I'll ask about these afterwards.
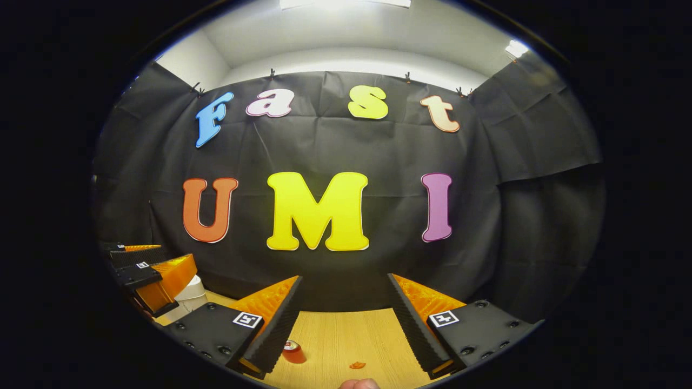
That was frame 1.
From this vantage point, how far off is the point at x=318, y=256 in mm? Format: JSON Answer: {"answer_mm": 561}
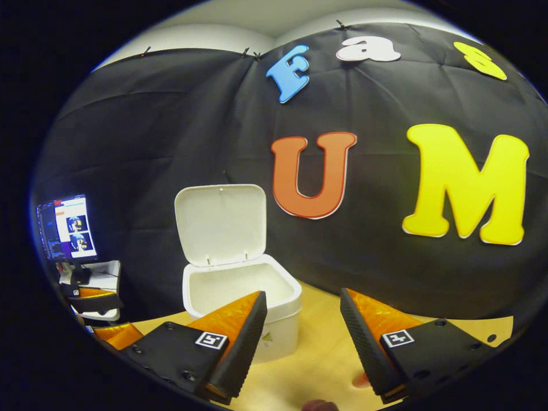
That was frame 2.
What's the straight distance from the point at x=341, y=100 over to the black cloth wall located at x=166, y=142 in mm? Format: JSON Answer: {"answer_mm": 760}
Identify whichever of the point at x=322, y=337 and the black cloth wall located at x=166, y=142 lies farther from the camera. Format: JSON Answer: {"answer": "black cloth wall located at x=166, y=142"}
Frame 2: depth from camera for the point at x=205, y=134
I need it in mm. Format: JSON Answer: {"answer_mm": 674}
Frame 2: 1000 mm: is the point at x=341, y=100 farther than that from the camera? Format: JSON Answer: {"answer": false}
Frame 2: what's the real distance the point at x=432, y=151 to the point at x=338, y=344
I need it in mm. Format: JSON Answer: {"answer_mm": 613}
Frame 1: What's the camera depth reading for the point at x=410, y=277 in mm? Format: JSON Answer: {"answer_mm": 615}
